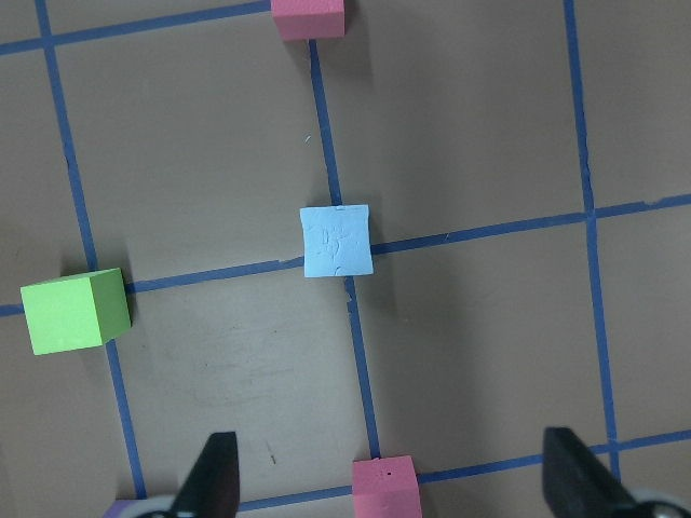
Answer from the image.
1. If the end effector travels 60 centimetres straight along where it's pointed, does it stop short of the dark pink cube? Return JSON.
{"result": false}
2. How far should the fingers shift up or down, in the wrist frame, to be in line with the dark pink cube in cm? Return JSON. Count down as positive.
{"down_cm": 18.2}
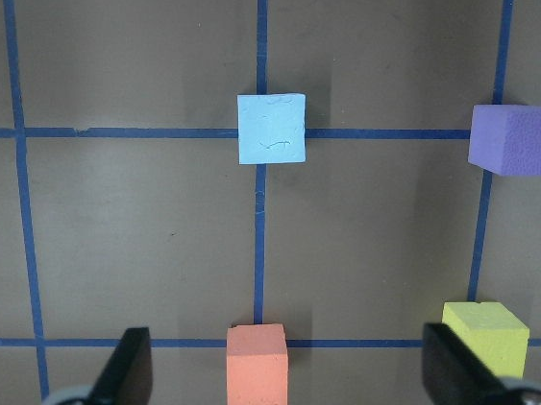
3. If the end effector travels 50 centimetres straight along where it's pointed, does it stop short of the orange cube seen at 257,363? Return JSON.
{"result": false}
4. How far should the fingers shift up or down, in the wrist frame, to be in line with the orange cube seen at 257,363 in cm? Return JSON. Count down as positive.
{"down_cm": 15.9}
